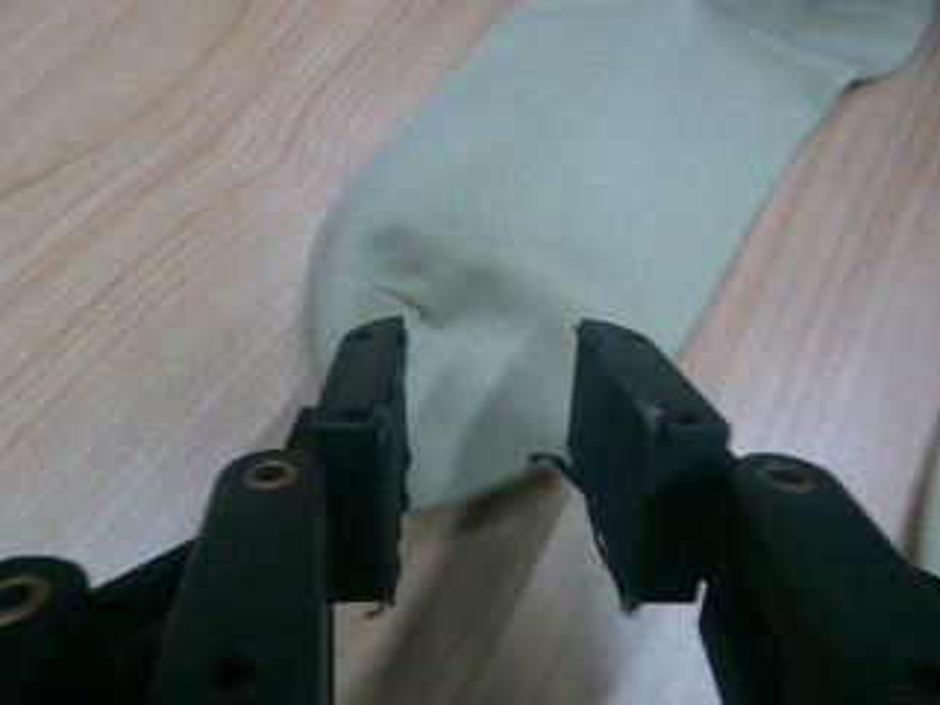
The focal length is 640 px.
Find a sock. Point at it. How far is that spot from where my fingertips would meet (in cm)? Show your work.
Where the fingertips would meet: pixel (489, 389), depth ≈ 11.2 cm
Sock: pixel (550, 204), depth ≈ 12.3 cm
Ahead = object depth − fingertip depth = 12.3 − 11.2 = 1.1 cm
Right of the fingertips ≈ 1.3 cm
Down from the fingertips ≈ -3.5 cm
Distance = √(ahead² + right² + down²) = √(1.1² + 1.3² + (-3.5)²) = 3.9 cm
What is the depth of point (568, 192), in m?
0.132
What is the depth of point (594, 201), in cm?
13.6
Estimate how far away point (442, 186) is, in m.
0.118
